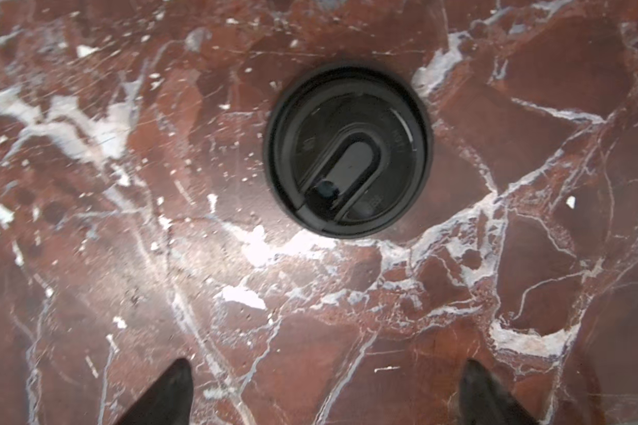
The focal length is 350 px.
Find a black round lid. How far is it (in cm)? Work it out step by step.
Pixel: (346, 150)
Edge pixels: (316, 232), (378, 69)
Apparent size = √((378 - 316)² + (232 - 69)²) = 174 px
Physical size ≈ 8.3 cm
Distance = focal length · physical size / apparent size = 350 · 8.3 / 174 = 16.7 cm
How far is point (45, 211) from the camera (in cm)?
18.5
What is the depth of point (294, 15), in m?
0.17
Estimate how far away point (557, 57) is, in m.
0.19
